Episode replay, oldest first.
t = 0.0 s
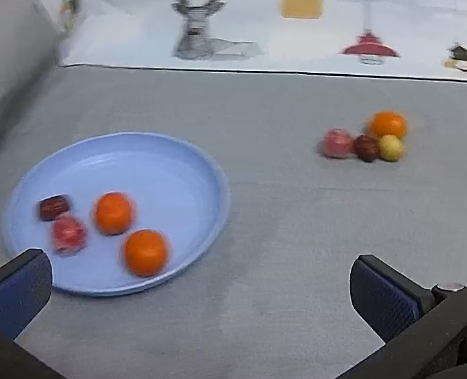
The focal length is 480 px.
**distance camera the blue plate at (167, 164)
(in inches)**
Around 18.8 in.

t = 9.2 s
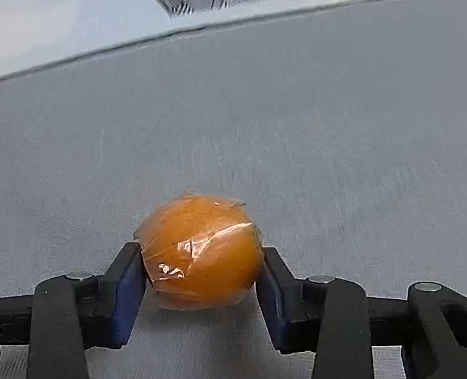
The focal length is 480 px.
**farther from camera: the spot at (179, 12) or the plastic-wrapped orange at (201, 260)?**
The spot at (179, 12).

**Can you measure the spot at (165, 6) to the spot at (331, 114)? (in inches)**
Around 7.4 in.

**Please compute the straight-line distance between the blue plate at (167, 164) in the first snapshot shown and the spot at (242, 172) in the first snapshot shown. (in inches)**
Around 2.9 in.

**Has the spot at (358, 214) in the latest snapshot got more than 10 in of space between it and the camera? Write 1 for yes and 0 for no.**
0

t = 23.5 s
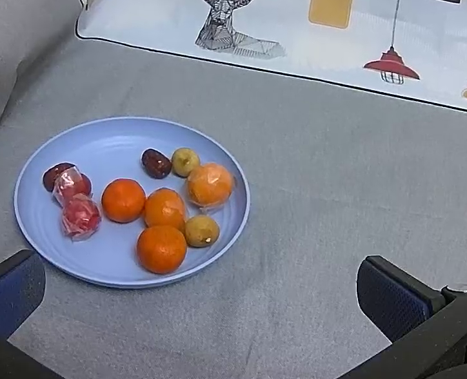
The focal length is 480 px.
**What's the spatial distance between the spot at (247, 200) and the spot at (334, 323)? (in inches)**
Around 5.0 in.

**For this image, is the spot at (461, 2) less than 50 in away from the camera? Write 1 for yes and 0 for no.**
1

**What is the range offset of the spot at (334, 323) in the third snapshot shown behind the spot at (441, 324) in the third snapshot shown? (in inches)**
Around 10.9 in.

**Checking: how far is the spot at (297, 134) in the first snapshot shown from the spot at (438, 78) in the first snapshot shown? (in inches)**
Around 9.0 in.

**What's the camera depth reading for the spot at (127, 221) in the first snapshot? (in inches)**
Around 16.2 in.

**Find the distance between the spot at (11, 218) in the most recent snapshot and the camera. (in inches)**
Around 15.3 in.

